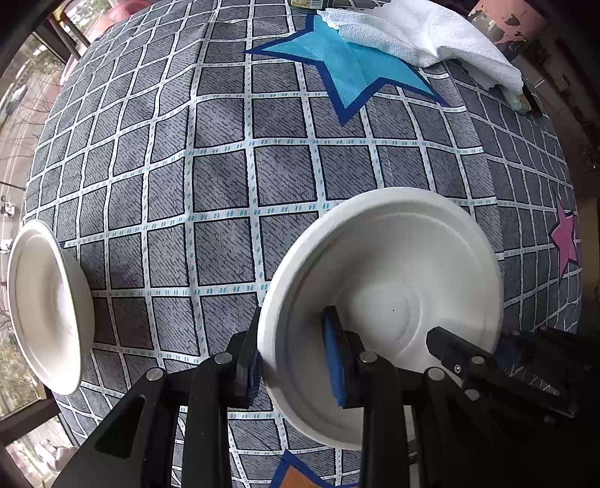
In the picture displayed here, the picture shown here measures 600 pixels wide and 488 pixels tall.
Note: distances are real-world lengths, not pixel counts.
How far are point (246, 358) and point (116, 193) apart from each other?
0.653 feet

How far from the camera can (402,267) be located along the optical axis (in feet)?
0.408

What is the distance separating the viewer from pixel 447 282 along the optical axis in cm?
11.8

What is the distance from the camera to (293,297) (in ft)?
0.323

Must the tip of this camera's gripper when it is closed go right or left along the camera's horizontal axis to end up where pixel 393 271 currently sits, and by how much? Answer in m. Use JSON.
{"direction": "right", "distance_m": 0.056}

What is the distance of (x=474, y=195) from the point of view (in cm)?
19.1

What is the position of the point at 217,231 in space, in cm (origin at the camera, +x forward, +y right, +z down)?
(17.1, -6.3, -1.8)

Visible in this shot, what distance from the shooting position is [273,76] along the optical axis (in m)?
0.178

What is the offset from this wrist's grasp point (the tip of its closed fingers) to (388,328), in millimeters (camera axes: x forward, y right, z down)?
(-2, 56, 11)

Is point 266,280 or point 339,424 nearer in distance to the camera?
point 339,424

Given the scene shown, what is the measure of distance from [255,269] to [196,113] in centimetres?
15.6

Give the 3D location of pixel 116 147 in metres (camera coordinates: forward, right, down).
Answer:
(0.163, -0.188, -0.110)

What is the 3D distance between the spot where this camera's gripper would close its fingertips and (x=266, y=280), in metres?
0.049

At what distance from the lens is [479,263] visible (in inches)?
3.93

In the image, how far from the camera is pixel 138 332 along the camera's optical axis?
0.161 m

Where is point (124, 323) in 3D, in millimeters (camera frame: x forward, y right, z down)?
(160, -159, 63)

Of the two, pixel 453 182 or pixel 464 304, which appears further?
pixel 453 182

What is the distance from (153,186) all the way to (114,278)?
0.303ft

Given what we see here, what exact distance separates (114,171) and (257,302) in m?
0.194

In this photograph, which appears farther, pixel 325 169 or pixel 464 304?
pixel 325 169

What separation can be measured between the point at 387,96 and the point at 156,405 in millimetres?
289

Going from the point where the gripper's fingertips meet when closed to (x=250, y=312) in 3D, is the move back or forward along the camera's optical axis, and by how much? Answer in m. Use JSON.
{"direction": "forward", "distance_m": 0.039}

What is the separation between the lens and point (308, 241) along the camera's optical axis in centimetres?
9.4

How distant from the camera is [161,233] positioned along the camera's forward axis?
0.167 meters

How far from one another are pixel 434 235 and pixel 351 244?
0.157 feet
